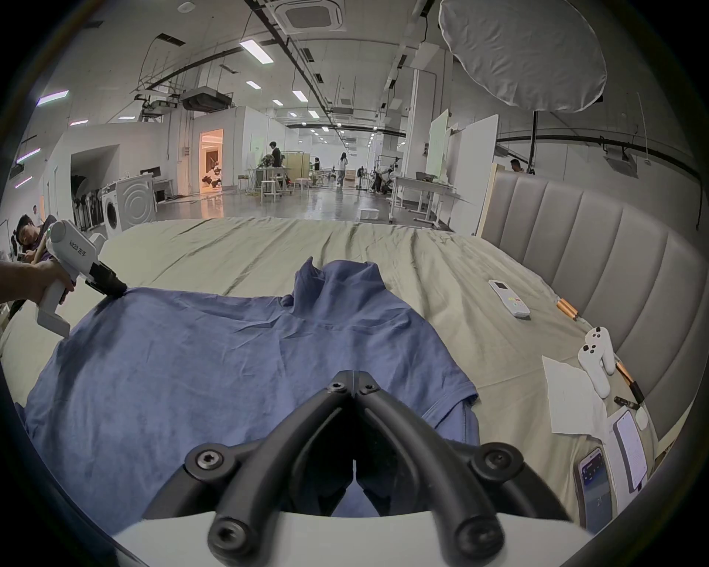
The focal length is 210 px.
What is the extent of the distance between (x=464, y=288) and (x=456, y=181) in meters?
3.295

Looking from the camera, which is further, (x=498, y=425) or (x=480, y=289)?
(x=480, y=289)

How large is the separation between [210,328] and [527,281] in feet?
2.547

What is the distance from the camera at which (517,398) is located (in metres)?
0.189

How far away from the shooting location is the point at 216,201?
13.959 ft

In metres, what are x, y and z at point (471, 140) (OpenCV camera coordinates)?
(1.694, -2.088, 2.281)

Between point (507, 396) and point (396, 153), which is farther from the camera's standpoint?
point (396, 153)

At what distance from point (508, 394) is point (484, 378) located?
0.042 metres

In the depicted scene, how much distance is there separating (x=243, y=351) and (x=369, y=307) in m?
0.194

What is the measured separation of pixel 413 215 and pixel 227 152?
242.68 inches

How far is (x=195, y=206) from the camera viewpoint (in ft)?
12.484

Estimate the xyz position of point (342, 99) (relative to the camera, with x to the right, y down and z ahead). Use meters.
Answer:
(-0.437, -6.552, 5.521)

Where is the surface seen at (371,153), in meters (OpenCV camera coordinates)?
(0.554, -4.293, 6.049)

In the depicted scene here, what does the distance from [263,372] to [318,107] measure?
8224mm

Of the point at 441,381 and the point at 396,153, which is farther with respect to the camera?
the point at 396,153

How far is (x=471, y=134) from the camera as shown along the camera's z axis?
88.42 inches

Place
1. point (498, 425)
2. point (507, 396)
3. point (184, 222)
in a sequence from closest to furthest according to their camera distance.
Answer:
point (498, 425) → point (507, 396) → point (184, 222)

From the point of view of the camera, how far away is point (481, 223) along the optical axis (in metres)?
0.881

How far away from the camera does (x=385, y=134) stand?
18.741 feet

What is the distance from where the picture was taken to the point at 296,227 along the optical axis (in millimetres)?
698

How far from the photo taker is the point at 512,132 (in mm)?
5084

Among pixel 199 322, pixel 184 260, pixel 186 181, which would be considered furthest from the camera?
pixel 186 181

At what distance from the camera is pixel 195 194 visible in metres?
5.331
